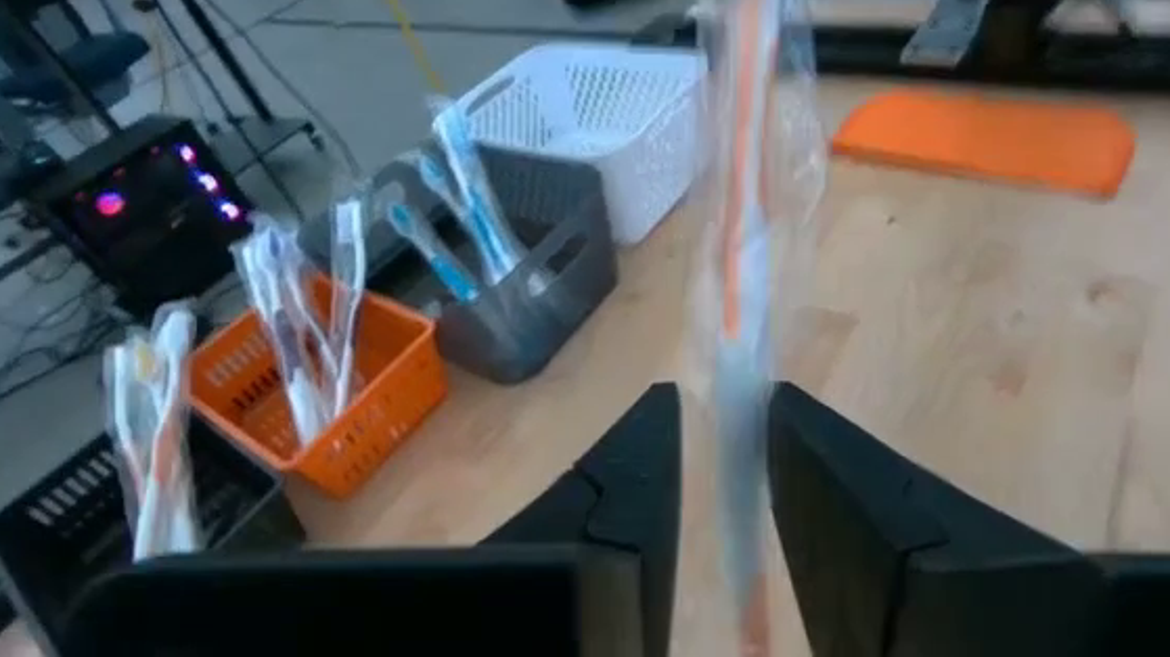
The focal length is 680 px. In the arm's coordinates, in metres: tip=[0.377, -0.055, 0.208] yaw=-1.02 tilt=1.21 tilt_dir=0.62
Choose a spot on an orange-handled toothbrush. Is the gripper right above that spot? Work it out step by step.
Orange-handled toothbrush: at (737, 155)
Where the gripper would land: below the image
Gap right in the image ≈ 0.008 m
Gap up in the image ≈ 0.024 m
Image right, in the arm's axes = (cos(yaw), sin(yaw)) = (cos(-1.02), sin(-1.02)) = (0.523, -0.852)
Image up, in the arm's axes = (-sin(yaw), cos(yaw)) = (0.852, 0.523)
Move = gap right × image right + gap up × image up = 0.008 × (0.523, -0.852) + 0.024 × (0.852, 0.523) = (0.025, 0.006) m
Goal = tip + move = (0.377, -0.055) + (0.025, 0.006) = (0.402, -0.049) m
Length of the move = √(0.025² + 0.006²) = 0.026 m
Lined up (within 0.02 m)? 0.026 ≥ 0.02, so no
